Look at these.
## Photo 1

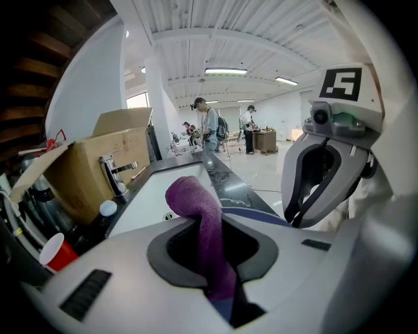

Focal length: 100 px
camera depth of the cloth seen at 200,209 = 0.3 feet
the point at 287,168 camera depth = 0.3 feet
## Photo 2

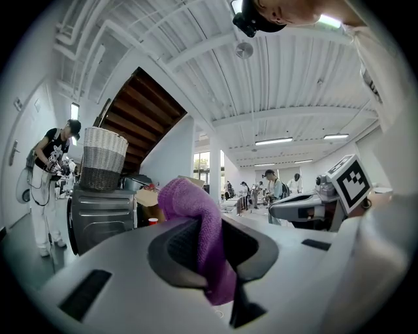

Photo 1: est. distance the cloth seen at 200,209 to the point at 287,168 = 0.4 feet
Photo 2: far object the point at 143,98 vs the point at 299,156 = the point at 299,156
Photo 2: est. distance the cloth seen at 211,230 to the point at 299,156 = 18.6 feet
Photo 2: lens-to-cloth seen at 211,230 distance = 0.3 feet
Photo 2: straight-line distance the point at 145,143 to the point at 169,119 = 2.6 feet
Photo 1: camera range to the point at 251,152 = 11.2 feet
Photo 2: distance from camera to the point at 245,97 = 5.5 feet
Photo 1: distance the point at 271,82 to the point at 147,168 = 16.6 feet
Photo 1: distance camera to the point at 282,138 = 13.5 feet
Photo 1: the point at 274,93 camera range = 12.0 feet
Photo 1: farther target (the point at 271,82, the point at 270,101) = the point at 270,101
